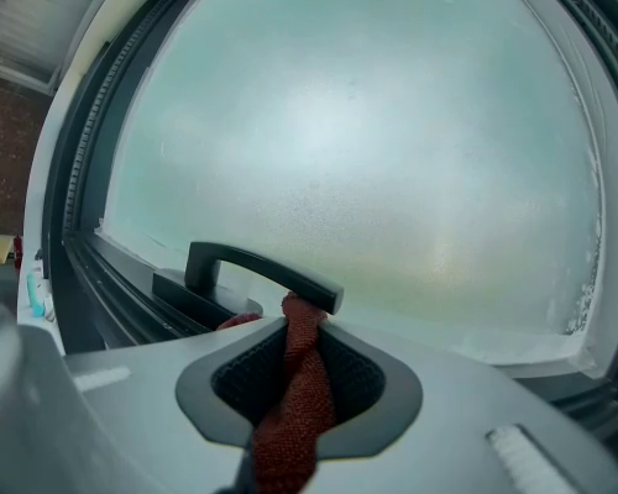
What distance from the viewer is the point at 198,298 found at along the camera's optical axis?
0.420ft

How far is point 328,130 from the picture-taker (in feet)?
0.447

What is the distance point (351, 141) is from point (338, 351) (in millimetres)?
142

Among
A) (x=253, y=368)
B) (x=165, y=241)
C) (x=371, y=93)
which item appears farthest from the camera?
(x=165, y=241)

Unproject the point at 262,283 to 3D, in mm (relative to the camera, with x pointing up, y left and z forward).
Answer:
(-31, 39, 155)

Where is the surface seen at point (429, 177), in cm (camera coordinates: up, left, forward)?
(4.9, -8.8, 11.7)

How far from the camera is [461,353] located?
0.114 metres

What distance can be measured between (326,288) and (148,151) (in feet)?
1.088

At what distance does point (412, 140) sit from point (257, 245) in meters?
0.151

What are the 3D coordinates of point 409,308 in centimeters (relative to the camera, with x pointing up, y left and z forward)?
(-4.6, -7.3, 12.6)

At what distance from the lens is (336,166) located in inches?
5.35

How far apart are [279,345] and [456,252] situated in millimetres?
131

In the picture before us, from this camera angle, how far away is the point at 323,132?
137 mm

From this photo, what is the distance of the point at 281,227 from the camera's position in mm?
151

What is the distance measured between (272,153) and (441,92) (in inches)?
6.25

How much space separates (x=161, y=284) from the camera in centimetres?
14.2

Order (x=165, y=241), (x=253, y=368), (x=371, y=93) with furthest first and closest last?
(x=165, y=241) → (x=371, y=93) → (x=253, y=368)

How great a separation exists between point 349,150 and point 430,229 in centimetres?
8.5

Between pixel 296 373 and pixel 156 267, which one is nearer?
pixel 296 373

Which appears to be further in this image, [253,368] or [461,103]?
[461,103]

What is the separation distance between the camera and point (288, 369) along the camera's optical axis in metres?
0.094

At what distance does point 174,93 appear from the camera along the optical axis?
0.200 meters
